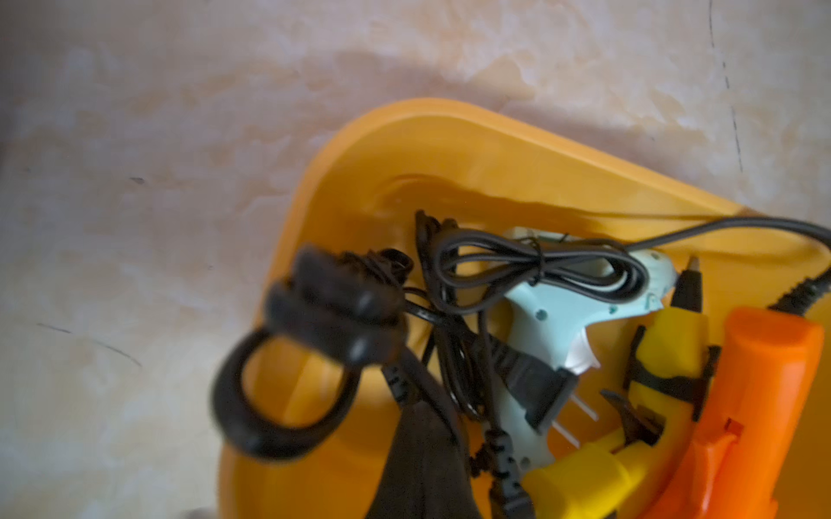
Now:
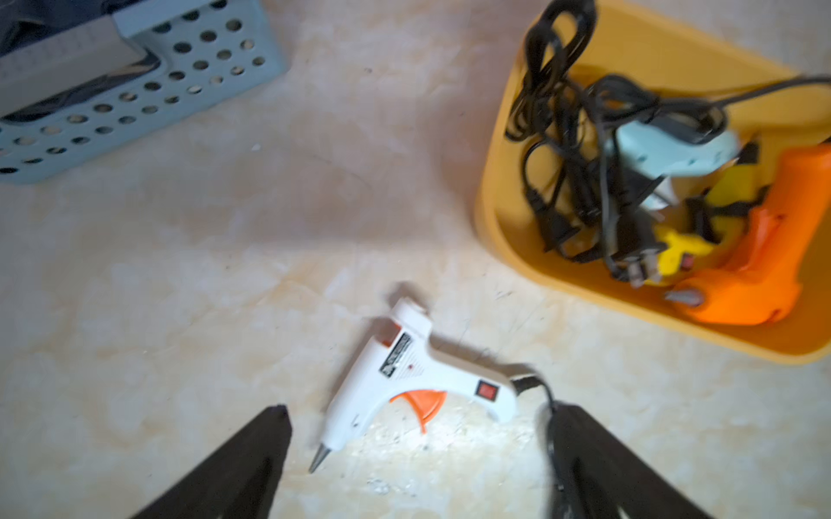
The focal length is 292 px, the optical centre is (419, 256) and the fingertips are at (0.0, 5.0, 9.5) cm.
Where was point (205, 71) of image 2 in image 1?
out of view
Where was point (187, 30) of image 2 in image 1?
out of view
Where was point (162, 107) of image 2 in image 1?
out of view
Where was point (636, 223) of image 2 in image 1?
[504, 484]
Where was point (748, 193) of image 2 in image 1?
[690, 361]
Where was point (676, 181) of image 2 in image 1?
[595, 329]
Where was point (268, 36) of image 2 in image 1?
out of view
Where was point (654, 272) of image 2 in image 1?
out of view
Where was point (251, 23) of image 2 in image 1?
out of view
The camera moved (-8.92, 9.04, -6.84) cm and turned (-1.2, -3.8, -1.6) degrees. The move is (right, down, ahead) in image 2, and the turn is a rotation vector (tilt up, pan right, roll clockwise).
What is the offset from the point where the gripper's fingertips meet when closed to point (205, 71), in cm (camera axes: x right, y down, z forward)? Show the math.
In image 1: out of view, so can't triangulate
Estimated depth: about 17.5 cm
Right of the camera: about -12.9 cm
Down from the camera: about -10.4 cm
From the fingertips = (right, down, depth) - fingertips = (-12.9, -10.4, 17.5) - (0.0, 5.0, 9.5) = (-12.9, -15.4, 8.0) cm
Would closing now pinch that exact spot? no
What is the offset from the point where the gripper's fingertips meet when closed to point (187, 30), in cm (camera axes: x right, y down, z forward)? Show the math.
In image 1: out of view, so can't triangulate
Estimated depth: about 14.7 cm
Right of the camera: about -11.7 cm
Down from the camera: about -10.7 cm
From the fingertips = (right, down, depth) - fingertips = (-11.7, -10.7, 14.7) - (0.0, 5.0, 9.5) = (-11.7, -15.7, 5.2) cm
Would closing now pinch that exact spot? no
